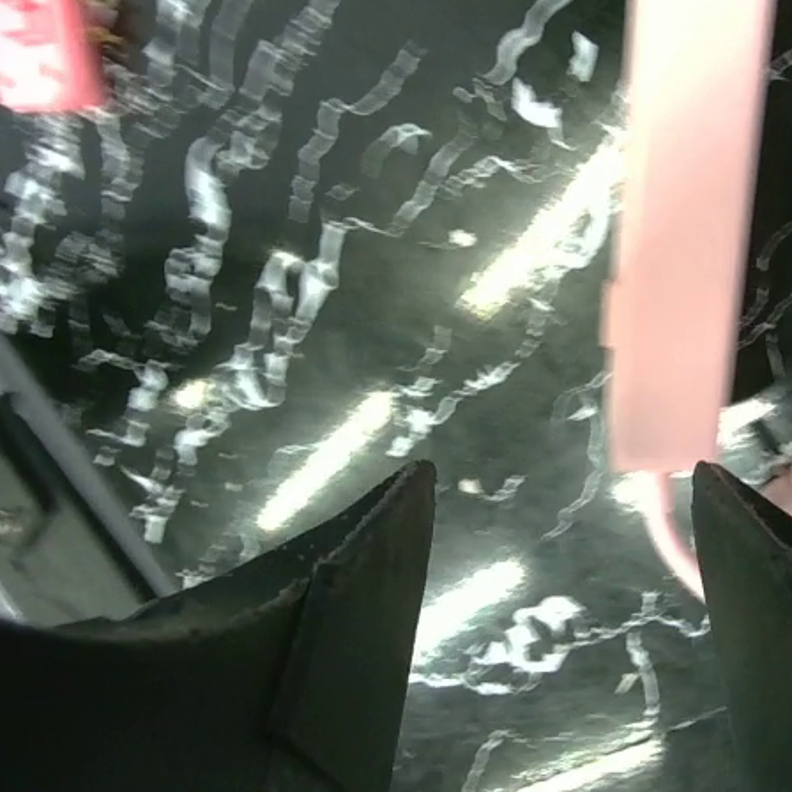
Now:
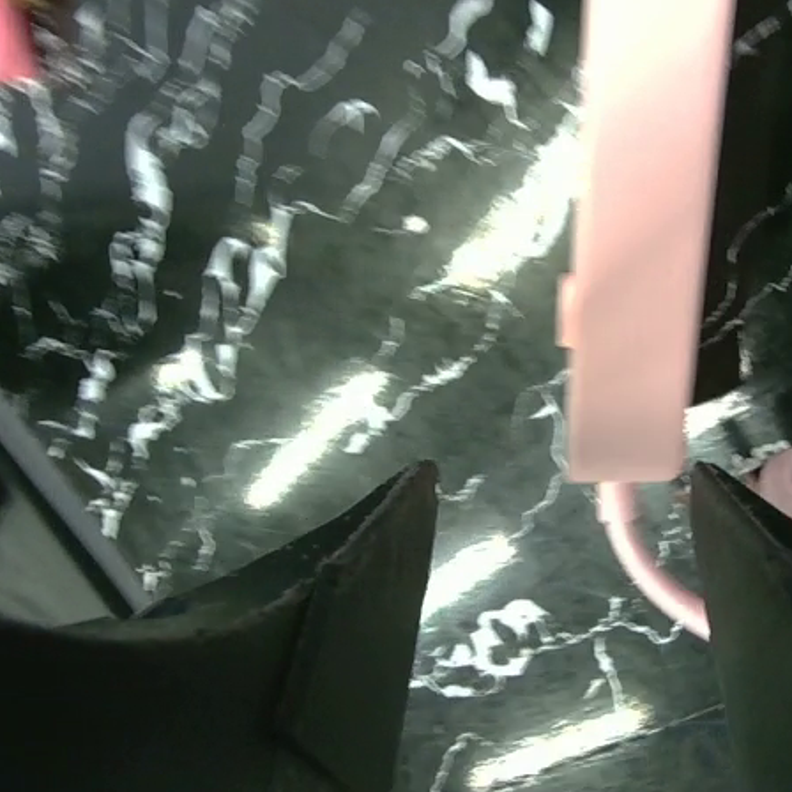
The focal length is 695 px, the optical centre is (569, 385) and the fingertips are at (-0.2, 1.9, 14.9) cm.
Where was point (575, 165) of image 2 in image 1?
[615, 181]
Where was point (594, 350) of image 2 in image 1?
[639, 348]
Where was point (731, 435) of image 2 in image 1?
[759, 434]
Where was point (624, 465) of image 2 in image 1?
[665, 454]
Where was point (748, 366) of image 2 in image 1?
[779, 367]
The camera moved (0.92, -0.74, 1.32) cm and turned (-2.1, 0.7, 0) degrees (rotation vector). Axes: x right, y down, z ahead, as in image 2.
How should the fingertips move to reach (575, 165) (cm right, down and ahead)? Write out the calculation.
Match in image 1: (615, 181)
Lens distortion: small
With the camera's turn undone = (615, 181) rotated by (2.1, -0.7, 0) degrees = (607, 153)
Parallax in x = 607 - 575 = 32 px
Pixels from centre = 607 - 569 = 38 px
Depth = (focal length * move right - pixels from centre * move ahead) / parallax = (695 * 0.92 - 38 * 1.32) / 32 = (639.4 - 50.16) / 32 = 589.24 / 32 = 18.4 cm
Right of the camera = (x - centre x) * depth / focal length = (575 - 569) * 18.4 / 695 = 0.2 cm
Down from the camera = (y - centre y) * depth / focal length = (165 - 385) * 18.4 / 695 = -5.8 cm
From the fingertips = (right, down, depth) - fingertips = (0.2, -5.8, 18.4) - (-0.2, 1.9, 14.9) = (0.4, -7.7, 3.5) cm
Between the fingers? no
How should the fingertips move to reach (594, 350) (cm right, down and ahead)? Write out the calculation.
Match in image 1: (639, 348)
Lens distortion: small
With the camera's turn undone = (639, 348) rotated by (2.1, -0.7, 0) degrees = (631, 322)
Parallax in x = 631 - 594 = 37 px
Pixels from centre = 631 - 569 = 62 px
Depth = (focal length * move right - pixels from centre * move ahead) / parallax = (695 * 0.92 - 62 * 1.32) / 37 = (639.4 - 81.84) / 37 = 557.56 / 37 = 15.1 cm
Right of the camera = (x - centre x) * depth / focal length = (594 - 569) * 15.1 / 695 = 0.5 cm
Down from the camera = (y - centre y) * depth / focal length = (350 - 385) * 15.1 / 695 = -0.8 cm
From the fingertips = (right, down, depth) - fingertips = (0.5, -0.8, 15.1) - (-0.2, 1.9, 14.9) = (0.7, -2.7, 0.2) cm
Between the fingers? no
